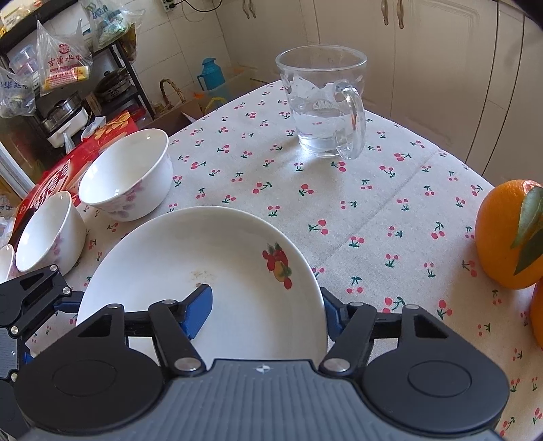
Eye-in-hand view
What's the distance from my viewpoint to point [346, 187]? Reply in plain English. Point [346, 187] appears at a camera distance of 0.210m.
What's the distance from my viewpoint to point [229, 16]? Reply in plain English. Point [229, 16] appears at a camera distance of 1.116m.
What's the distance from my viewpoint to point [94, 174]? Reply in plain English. Point [94, 174] appears at a camera distance of 0.232m.
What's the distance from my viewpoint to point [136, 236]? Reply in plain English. Point [136, 236] appears at a camera distance of 0.165m.
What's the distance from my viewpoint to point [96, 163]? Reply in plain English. Point [96, 163] appears at a camera distance of 0.235m.
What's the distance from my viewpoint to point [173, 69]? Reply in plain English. Point [173, 69] appears at a camera distance of 1.295m.
